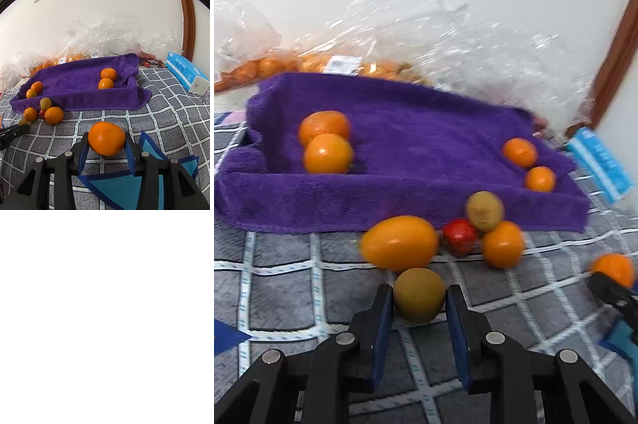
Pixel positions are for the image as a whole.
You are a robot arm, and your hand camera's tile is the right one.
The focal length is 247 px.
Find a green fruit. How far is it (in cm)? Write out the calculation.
Pixel: (419, 294)
Endpoints: (419, 267), (419, 324)
Apparent size = 324 - 267 = 57 px
Actual size ≈ 2.7 cm
Distance = focal length · actual size / apparent size = 247 · 2.7 / 57 = 11.7 cm
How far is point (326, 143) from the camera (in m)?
0.148
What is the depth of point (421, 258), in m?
0.133
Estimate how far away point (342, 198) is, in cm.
12.9
